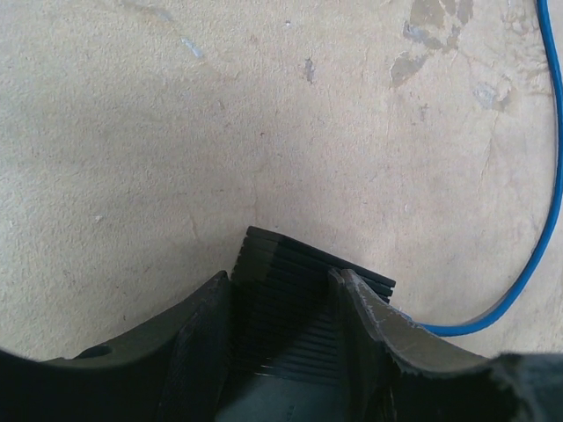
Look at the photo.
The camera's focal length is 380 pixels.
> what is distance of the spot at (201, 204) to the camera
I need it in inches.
5.9 inches.
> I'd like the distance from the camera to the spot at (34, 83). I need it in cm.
12.3 centimetres.
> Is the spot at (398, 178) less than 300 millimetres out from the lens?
Yes.
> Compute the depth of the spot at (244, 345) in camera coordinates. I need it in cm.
13.9 centimetres.
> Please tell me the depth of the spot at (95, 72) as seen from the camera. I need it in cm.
13.1 centimetres.
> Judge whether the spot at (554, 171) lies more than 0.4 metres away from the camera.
No.
